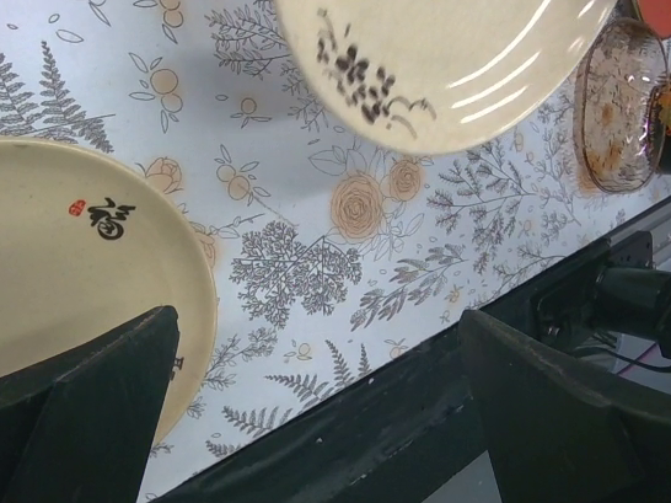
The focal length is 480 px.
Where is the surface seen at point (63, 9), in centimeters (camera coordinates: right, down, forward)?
(-11.3, -10.0, 19.6)

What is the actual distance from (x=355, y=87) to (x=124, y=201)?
0.368 feet

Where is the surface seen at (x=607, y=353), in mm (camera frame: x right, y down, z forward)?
(275, 103, 488)

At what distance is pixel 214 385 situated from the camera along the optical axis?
0.833 feet

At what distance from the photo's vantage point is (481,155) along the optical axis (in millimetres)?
352

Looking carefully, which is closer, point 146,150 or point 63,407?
point 63,407

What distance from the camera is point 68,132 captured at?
0.202m

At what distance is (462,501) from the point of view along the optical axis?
1.278 ft

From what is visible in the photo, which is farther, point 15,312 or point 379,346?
point 379,346

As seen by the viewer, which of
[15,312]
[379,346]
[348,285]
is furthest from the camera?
[379,346]

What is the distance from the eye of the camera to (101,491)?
9.8 centimetres

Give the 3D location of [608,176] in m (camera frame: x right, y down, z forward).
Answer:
(0.251, -0.069, 0.447)

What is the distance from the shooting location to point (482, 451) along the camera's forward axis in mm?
395

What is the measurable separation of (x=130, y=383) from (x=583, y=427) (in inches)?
3.81

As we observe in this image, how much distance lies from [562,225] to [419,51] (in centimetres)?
29.1

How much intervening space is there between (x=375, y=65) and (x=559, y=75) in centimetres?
8.0

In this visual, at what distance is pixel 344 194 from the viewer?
28.8 cm

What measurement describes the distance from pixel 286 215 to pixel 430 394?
0.587 feet

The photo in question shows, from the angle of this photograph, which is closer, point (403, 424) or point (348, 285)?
point (348, 285)

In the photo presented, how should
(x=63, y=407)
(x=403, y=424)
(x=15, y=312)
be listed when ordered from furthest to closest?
(x=403, y=424) > (x=15, y=312) > (x=63, y=407)

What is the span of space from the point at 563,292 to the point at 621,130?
6.49 inches

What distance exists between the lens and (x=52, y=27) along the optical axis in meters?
0.195

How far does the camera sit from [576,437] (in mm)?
82
